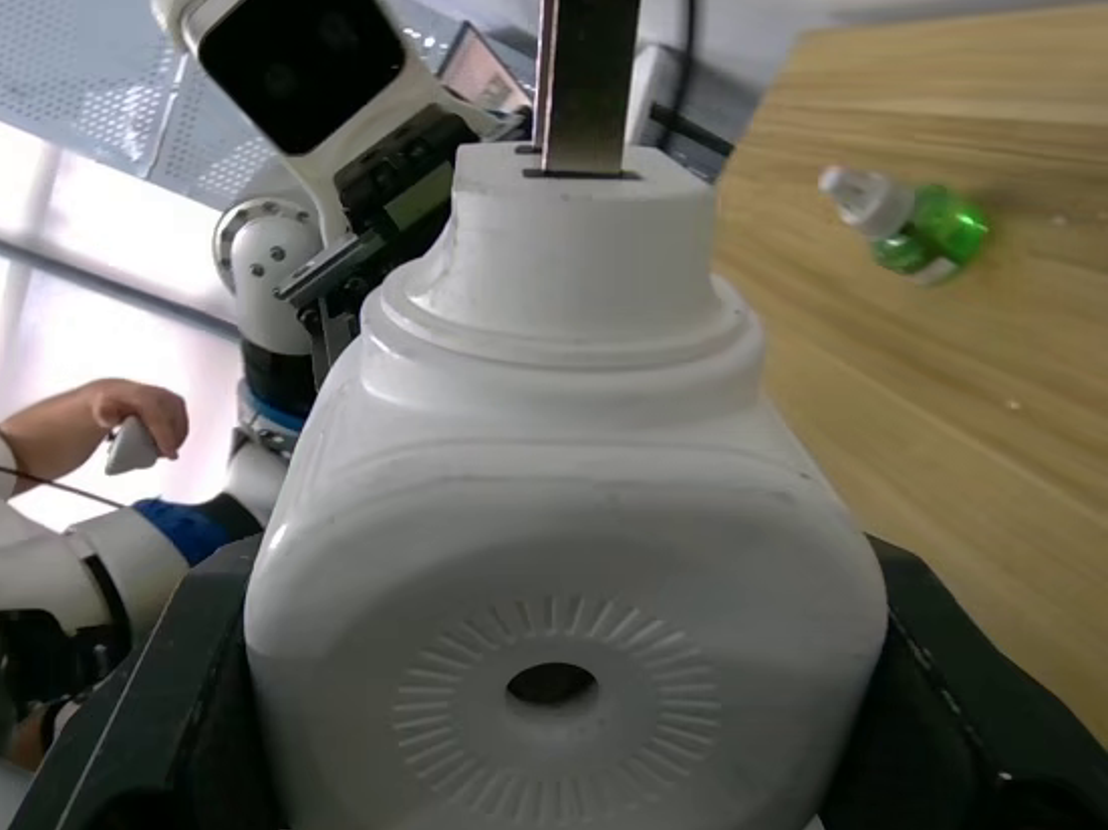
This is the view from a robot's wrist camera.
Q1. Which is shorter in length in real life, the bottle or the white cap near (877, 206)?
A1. The white cap

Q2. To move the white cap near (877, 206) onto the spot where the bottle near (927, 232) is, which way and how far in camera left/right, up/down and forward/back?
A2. Right: 2.7 centimetres, down: 1.1 centimetres and forward: 0.5 centimetres

